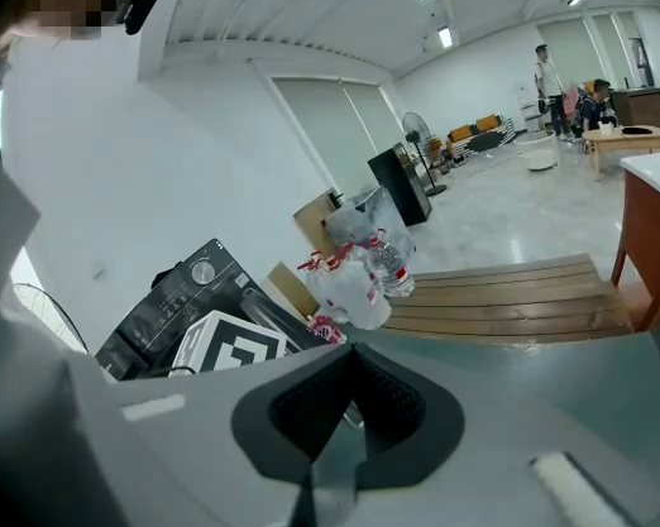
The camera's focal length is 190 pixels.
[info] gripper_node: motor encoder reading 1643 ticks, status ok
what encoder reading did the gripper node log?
the gripper node logged an encoder reading of 1643 ticks.

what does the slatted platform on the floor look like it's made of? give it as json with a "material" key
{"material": "wood"}

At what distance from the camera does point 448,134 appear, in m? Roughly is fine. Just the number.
3.9

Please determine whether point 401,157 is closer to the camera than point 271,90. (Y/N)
N.

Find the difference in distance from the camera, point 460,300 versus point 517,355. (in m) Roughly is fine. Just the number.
0.5

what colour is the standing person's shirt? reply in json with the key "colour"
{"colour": "white"}

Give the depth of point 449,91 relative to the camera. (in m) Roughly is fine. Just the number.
3.1

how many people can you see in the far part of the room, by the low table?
there are two people there.

